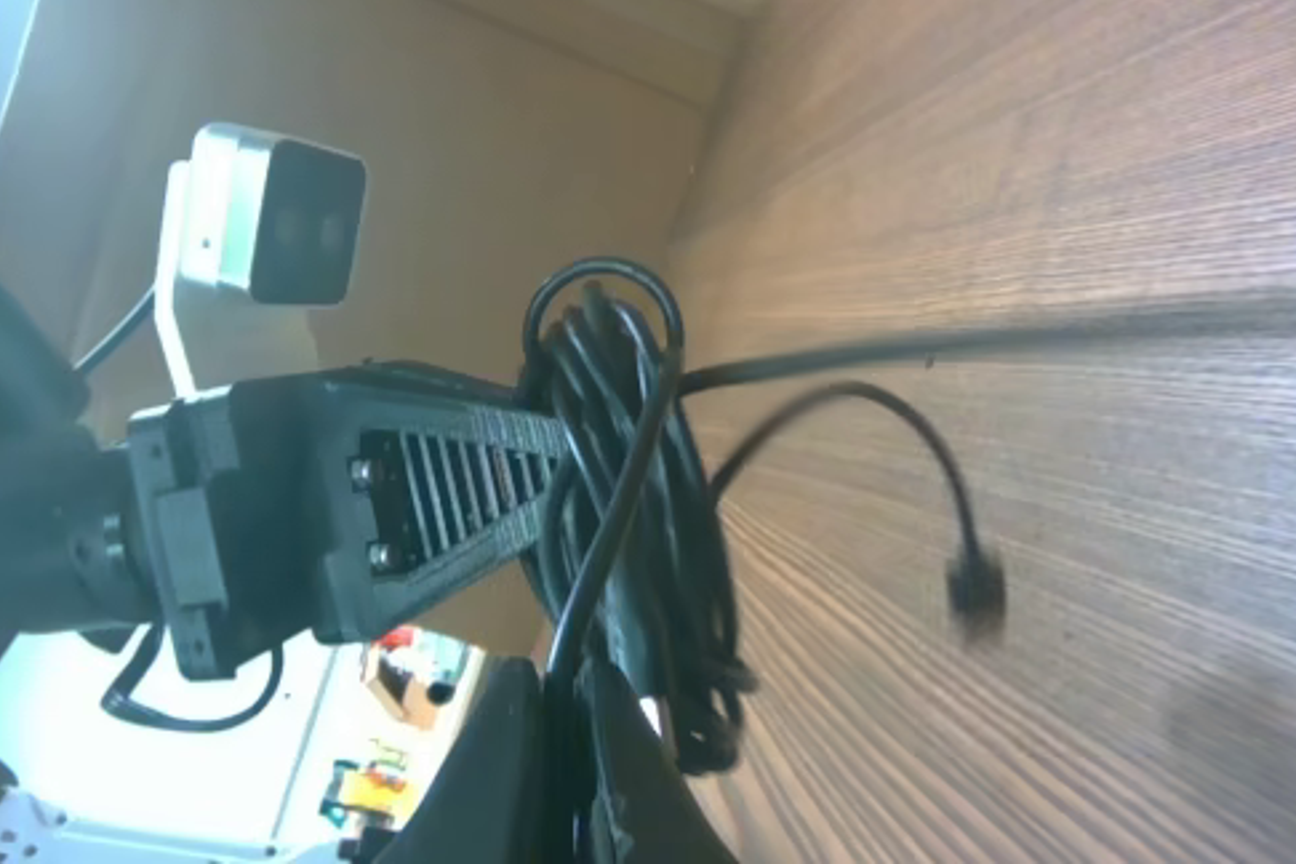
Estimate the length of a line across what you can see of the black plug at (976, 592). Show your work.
Physical size ≈ 3.1 cm
Opposite edges: (976, 553), (976, 638)
Size in the image = 638 − 553 = 85 px
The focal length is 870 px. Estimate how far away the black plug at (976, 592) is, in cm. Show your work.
Depth = focal length × physical size ÷ size in the image = 870 × 3.1 ÷ 85 = 31.7 cm
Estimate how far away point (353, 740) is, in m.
2.339
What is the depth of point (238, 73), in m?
0.936
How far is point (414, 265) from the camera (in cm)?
95.9
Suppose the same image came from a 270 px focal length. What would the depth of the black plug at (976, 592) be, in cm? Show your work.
Depth = focal length × physical size ÷ size in the image = 270 × 3.1 ÷ 85 = 9.8 cm
